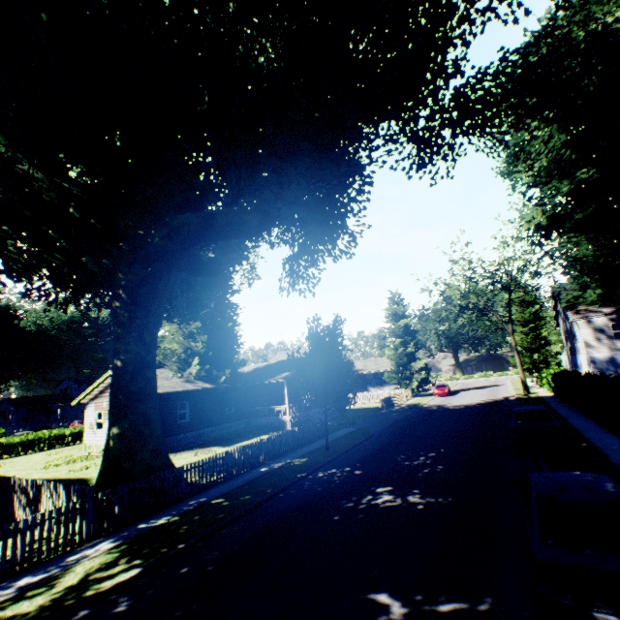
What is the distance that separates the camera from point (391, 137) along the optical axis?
1644cm

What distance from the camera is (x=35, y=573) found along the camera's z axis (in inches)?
311

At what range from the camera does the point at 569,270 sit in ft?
86.7

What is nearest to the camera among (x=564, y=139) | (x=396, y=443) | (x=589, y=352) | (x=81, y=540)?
(x=81, y=540)

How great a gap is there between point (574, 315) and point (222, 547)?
35.6 meters

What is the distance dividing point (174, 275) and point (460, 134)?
19910 millimetres

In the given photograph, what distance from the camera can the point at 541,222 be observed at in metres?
29.2

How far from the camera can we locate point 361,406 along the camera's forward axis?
40781mm

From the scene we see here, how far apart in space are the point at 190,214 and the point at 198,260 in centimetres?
275

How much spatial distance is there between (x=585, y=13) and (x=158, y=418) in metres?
25.7

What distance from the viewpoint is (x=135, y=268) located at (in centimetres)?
945

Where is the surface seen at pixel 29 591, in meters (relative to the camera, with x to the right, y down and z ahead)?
(-6.43, 6.45, 7.11)

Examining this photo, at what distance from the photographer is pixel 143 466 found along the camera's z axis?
11.8 m

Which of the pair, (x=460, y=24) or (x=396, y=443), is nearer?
(x=460, y=24)

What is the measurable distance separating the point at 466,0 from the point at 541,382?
1496 inches

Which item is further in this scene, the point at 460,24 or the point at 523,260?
the point at 523,260

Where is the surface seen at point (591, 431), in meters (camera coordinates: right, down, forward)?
(13.80, 5.96, 15.20)

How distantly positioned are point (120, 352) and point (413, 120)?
1825 cm

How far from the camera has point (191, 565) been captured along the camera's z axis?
25.1ft

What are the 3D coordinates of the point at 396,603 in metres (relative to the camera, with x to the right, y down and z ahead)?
(1.57, 5.29, 5.60)

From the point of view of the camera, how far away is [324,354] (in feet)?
58.3

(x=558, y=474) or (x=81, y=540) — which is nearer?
(x=558, y=474)

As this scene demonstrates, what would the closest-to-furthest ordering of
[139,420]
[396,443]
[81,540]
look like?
1. [81,540]
2. [139,420]
3. [396,443]
